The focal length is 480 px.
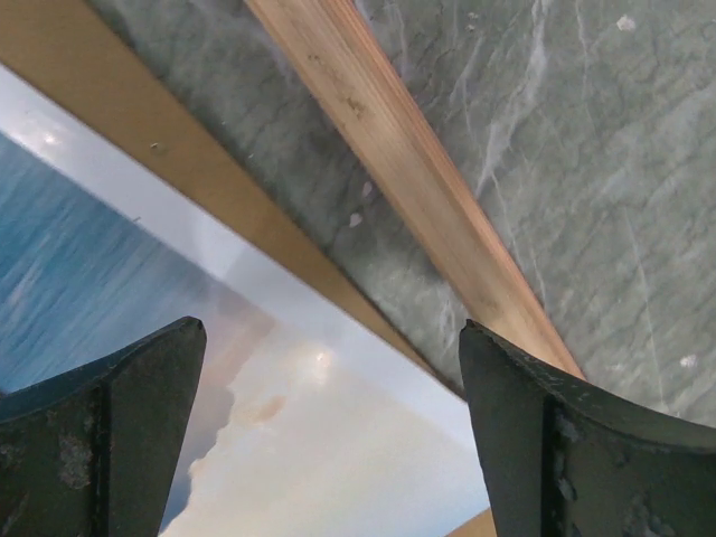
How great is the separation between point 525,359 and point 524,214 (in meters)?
0.064

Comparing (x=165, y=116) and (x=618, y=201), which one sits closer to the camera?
(x=165, y=116)

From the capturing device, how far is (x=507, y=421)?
0.347ft

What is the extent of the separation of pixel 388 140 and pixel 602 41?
6.7 centimetres

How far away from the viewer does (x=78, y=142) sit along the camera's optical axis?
0.437 ft

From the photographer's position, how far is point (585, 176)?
15.3 cm

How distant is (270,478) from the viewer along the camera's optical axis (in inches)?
7.90

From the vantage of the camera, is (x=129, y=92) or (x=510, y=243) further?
(x=510, y=243)

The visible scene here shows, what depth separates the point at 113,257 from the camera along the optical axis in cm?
15.0

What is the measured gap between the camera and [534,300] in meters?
0.167

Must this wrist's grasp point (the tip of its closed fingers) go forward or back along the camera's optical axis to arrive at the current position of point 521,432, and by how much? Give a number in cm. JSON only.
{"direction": "back", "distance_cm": 5.2}

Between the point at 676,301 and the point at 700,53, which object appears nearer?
the point at 700,53

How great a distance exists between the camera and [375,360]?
0.177m

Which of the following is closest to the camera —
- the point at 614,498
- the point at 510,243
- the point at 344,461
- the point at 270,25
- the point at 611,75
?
the point at 614,498

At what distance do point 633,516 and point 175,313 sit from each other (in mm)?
140

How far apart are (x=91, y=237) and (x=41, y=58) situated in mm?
51

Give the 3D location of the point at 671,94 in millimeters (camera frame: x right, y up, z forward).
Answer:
(92, 51, 143)

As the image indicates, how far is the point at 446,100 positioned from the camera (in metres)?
0.140

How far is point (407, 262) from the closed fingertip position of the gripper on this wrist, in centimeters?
3.6

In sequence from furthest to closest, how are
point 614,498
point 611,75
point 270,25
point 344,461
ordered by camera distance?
point 344,461 → point 611,75 → point 270,25 → point 614,498

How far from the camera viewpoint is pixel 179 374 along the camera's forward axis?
12.8 centimetres

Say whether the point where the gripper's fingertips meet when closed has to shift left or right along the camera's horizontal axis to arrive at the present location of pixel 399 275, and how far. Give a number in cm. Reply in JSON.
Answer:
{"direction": "right", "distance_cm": 2.3}

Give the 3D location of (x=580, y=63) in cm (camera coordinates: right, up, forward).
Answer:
(6.3, 5.8, 13.7)

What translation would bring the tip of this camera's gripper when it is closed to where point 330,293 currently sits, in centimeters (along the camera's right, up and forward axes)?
(0.0, 1.0, 1.6)

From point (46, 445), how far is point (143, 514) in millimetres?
45

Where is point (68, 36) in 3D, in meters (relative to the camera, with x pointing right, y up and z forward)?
(-0.075, 0.060, 0.122)

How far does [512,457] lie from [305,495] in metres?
0.132
